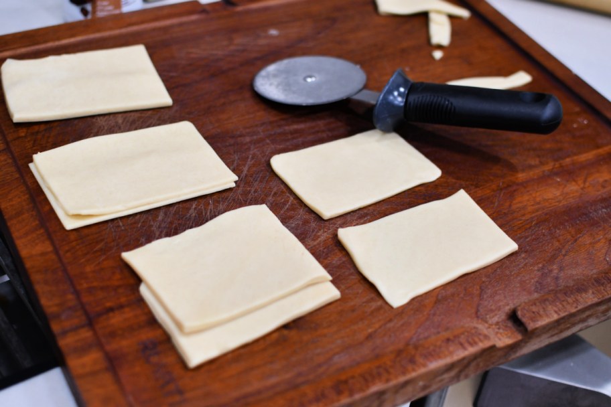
Input: Give me the longest visible dimension of the ribbed grip handle at (483, 108).
a) 0.10 meters
b) 0.03 meters
c) 0.06 meters
Output: a) 0.10 meters
Input: Tell me if the ribbed grip handle at (483, 108) would slide into a 0.05 meters opening without touching the sides.
a) Yes
b) No
Output: a) Yes
Input: wondering how long the pizza cutter at (405, 98) is
a) 0.21 meters
b) 0.31 meters
Output: a) 0.21 meters
Input: Along its longest axis, how long is the round metal blade at (309, 81)?
a) 0.31 meters
b) 0.13 meters
c) 0.20 meters
d) 0.08 meters
Output: d) 0.08 meters
